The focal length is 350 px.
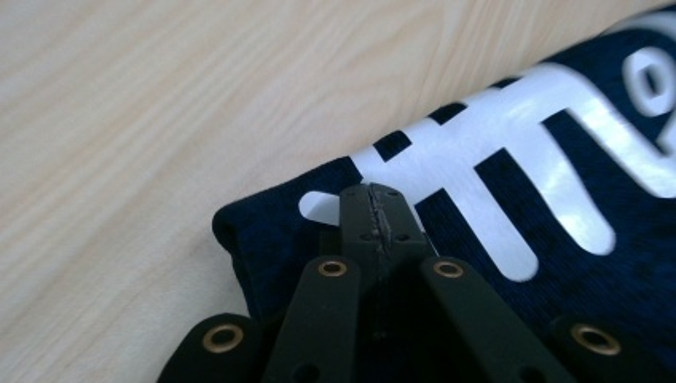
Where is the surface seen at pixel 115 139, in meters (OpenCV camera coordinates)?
(-0.086, -0.020, 0.133)

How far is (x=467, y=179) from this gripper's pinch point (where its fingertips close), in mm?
38

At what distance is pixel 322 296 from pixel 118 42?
0.154 m

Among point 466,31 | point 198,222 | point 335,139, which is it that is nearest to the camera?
point 198,222

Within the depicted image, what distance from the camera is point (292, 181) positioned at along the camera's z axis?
114 millimetres

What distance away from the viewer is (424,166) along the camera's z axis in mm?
123

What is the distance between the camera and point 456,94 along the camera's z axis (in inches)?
6.40

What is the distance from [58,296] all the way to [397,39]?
0.173 meters

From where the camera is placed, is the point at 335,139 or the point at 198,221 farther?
the point at 335,139

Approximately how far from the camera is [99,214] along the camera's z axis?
0.121 meters

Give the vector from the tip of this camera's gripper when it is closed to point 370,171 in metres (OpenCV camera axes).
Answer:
(0.002, -0.015, 0.008)

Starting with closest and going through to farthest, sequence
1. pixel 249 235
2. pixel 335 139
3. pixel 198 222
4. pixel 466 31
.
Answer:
pixel 249 235 → pixel 198 222 → pixel 335 139 → pixel 466 31

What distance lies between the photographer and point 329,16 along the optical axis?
6.78 inches

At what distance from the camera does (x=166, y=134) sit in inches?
5.36

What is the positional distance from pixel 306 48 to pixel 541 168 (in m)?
0.112

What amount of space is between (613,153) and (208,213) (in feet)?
0.476

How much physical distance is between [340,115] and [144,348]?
0.362ft

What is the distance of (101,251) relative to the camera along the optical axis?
0.116 m

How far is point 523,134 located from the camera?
125 millimetres

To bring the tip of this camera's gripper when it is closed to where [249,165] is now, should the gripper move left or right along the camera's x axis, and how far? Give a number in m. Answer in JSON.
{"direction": "left", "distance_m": 0.044}

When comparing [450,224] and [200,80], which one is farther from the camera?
[200,80]

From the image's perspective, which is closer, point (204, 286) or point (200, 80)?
point (204, 286)

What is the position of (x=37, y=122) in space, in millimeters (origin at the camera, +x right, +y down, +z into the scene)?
(-116, -27, 132)

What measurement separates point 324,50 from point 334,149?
53 millimetres

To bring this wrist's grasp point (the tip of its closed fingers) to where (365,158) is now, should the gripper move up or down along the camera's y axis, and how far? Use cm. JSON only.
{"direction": "up", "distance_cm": 1.9}

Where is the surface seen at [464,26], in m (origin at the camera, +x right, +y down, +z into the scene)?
(0.067, -0.088, 0.182)

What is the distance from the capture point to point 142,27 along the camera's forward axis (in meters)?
0.156
